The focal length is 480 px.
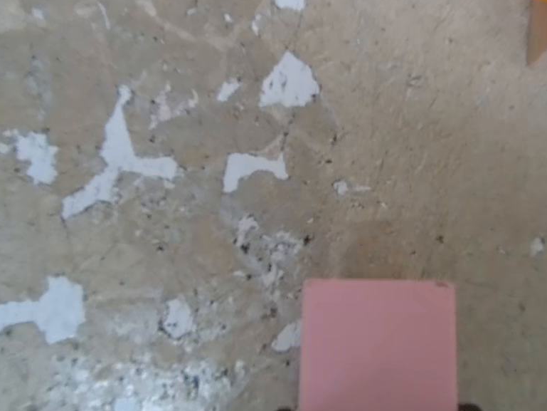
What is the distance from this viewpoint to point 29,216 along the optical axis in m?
0.128

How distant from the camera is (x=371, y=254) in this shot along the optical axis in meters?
0.118

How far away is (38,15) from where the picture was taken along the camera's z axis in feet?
0.439

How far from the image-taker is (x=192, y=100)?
127 millimetres

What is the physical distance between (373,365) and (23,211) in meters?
0.090

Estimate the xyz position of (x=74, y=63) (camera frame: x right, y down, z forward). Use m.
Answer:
(-0.049, -0.034, 0.131)

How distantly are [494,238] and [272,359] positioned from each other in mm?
61

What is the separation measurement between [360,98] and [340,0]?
0.087 feet

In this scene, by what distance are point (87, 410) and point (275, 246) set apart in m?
0.053

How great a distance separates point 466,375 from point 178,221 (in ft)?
0.257

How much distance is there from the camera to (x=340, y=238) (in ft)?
0.392

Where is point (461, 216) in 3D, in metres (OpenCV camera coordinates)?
(0.048, 0.003, 0.117)

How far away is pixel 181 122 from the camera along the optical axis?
12.7 centimetres

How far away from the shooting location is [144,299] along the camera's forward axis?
0.405ft

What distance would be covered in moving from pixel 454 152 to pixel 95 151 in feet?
0.295

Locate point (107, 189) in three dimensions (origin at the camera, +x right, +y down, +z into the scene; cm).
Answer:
(-3.9, -0.4, 12.7)

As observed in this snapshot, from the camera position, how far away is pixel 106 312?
4.89 inches

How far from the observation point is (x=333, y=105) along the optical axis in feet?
0.404
